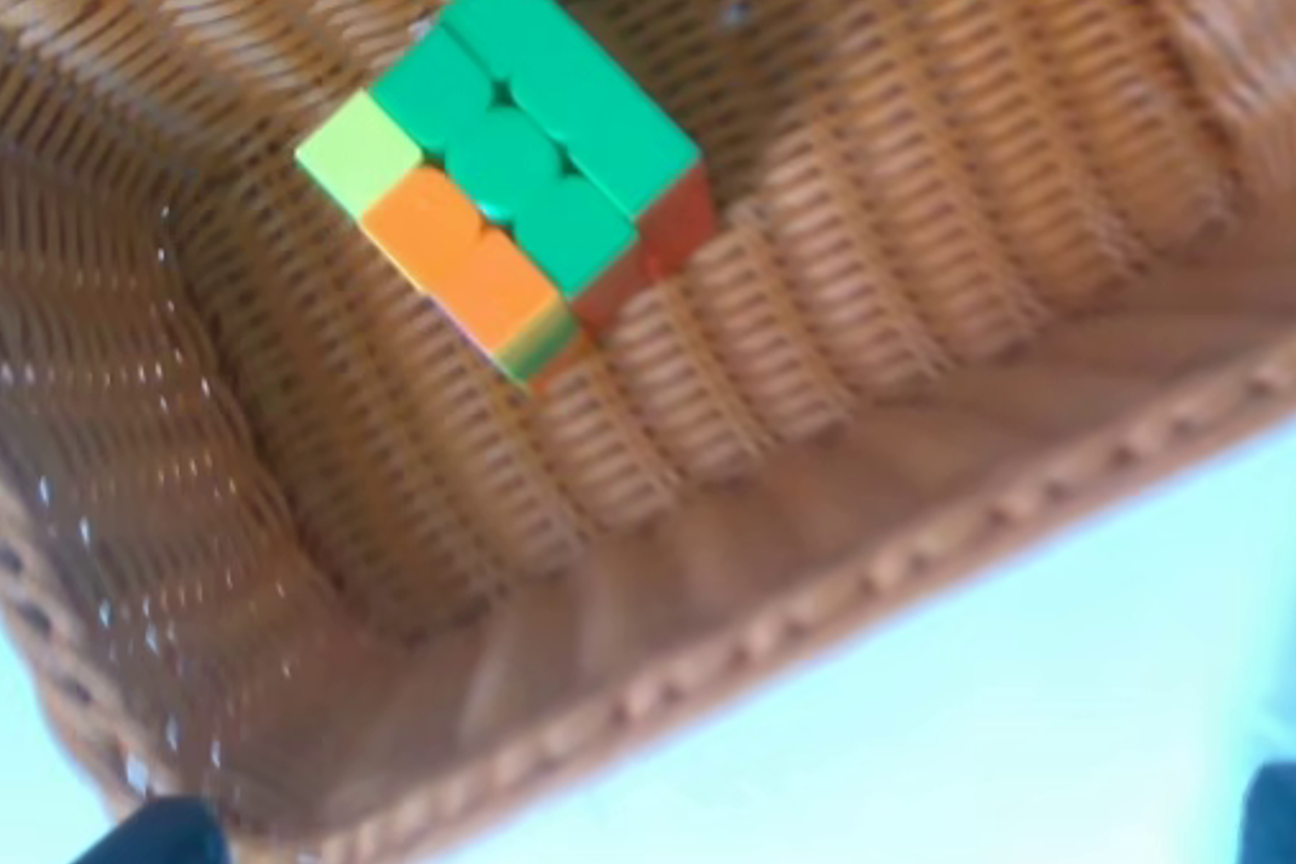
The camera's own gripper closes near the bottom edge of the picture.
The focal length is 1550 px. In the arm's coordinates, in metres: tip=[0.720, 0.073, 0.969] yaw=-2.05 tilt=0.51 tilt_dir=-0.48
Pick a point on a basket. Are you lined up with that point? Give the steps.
Basket: at (1085, 134)
Where the gripper would land: (684, 742)
Offset right in the image ≈ 0.094 m
Offset up in the image ≈ 0.128 m
Image right, in the arm's axes = (cos(yaw), sin(yaw)) = (cos(-2.05), sin(-2.05)) = (-0.461, -0.887)
Image up, in the arm's axes = (-sin(yaw), cos(yaw)) = (0.887, -0.461)
Move = offset right × image right + offset up × image up = 0.094 × (-0.461, -0.887) + 0.128 × (0.887, -0.461) = (0.070, -0.142) m
New position = tip + move = (0.720, 0.073) + (0.070, -0.142) = (0.790, -0.069) m
Distance to move = √(0.070² + (-0.142)²) = 0.158 m
Lined up (within 0.02 m)? 0.158 ≥ 0.02, so no
